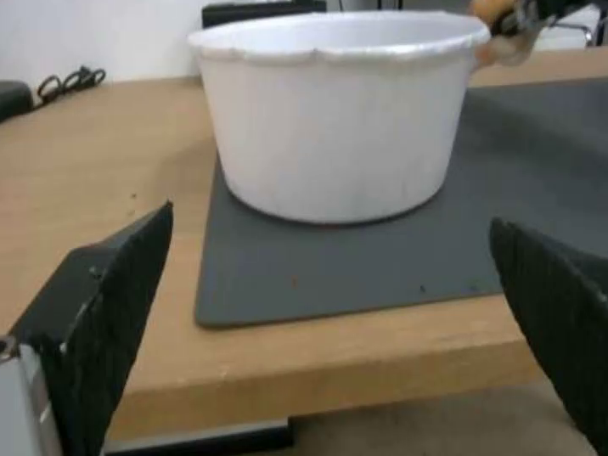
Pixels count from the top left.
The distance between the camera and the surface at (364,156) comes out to 0.257 meters.
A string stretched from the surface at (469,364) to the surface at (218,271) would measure 0.144 meters.
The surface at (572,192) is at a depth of 0.314 meters.
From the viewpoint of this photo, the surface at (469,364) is 0.203 meters away.
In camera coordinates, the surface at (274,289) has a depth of 0.234 meters.
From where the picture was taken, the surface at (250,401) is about 0.198 meters away.
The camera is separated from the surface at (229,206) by 0.315 meters.
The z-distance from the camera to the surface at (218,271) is 0.249 meters.
